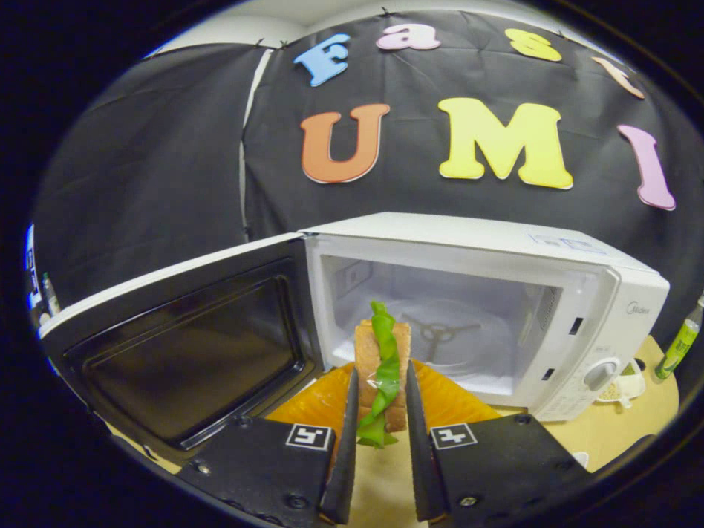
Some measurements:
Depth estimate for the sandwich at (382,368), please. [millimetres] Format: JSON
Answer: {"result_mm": 112}
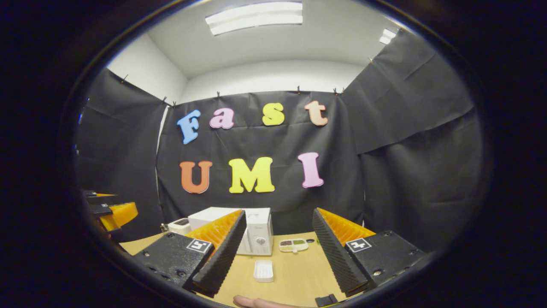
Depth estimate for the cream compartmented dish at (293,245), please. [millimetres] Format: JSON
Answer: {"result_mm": 625}
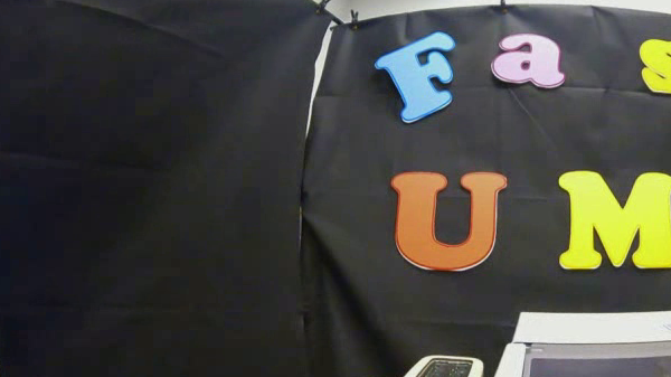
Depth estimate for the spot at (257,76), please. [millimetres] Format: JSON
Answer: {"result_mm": 1036}
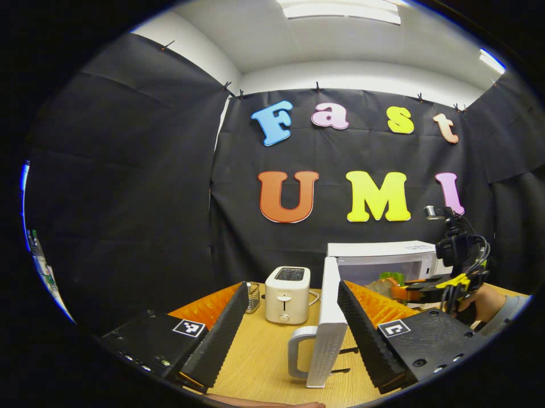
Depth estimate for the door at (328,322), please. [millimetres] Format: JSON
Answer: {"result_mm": 134}
